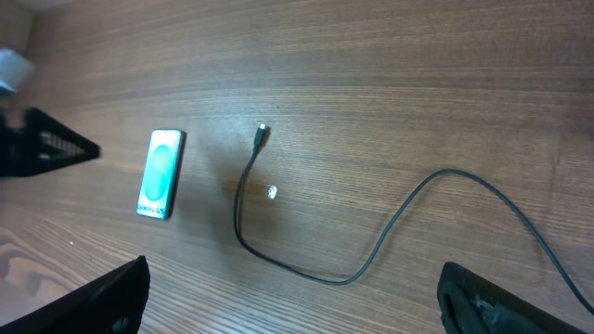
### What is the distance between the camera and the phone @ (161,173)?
19.0in

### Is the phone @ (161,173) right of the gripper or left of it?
left

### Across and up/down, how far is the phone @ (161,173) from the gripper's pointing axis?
left 8.5in, down 5.5in

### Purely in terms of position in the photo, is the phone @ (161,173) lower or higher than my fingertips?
higher

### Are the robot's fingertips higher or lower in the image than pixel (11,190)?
lower

